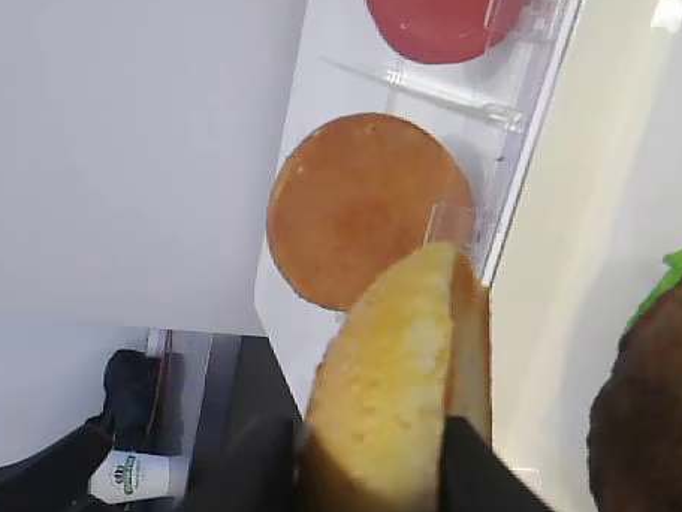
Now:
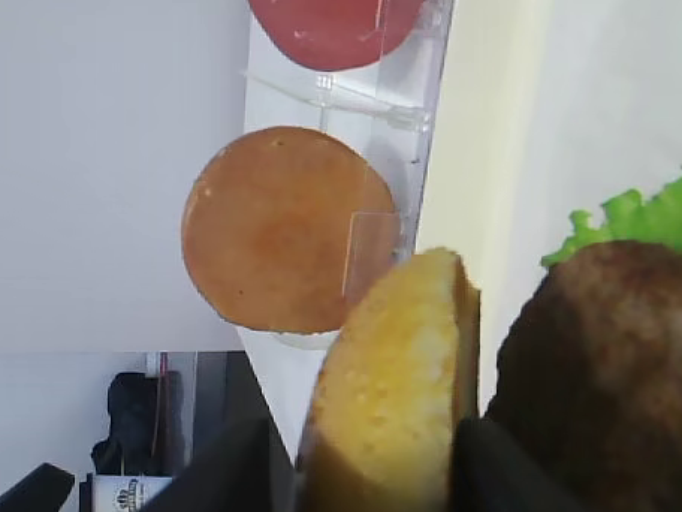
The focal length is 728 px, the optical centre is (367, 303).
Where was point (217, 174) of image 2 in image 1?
[311, 153]
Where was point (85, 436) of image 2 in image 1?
[80, 409]
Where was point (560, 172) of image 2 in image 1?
[671, 179]
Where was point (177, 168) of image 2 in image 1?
[217, 149]
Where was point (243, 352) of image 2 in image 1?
[264, 338]
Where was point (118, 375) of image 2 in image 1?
[118, 351]
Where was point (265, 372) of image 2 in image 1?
[291, 357]
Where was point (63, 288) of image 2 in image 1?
[92, 256]
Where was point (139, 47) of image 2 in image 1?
[194, 26]
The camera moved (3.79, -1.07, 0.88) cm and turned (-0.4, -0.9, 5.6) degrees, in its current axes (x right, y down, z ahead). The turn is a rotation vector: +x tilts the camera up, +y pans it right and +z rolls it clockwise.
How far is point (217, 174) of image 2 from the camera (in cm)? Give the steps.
In image 1: (311, 153)
Lens distortion: small
With the camera's turn undone = (311, 153) rotated by (0.4, 0.9, -5.6) degrees = (308, 154)
Parallax in x = 308 - 217 = 91 px
Pixels from centre = 308 - 367 = -59 px
Depth = (focal length * move right - pixels from centre * move ahead) / parallax = (728 * 3.79 - (-59) * 0.88) / 91 = (2759.12 - (-51.92)) / 91 = 2811.04 / 91 = 30.9 cm
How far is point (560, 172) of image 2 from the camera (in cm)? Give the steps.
In image 1: (671, 179)
Lens distortion: small
With the camera's turn undone = (671, 179) rotated by (0.4, 0.9, -5.6) degrees = (671, 143)
Parallax in x = 671 - 560 = 111 px
Pixels from centre = 671 - 367 = 304 px
Depth = (focal length * move right - pixels from centre * move ahead) / parallax = (728 * 3.79 - 304 * 0.88) / 111 = (2759.12 - 267.52) / 111 = 2491.6 / 111 = 22.4 cm
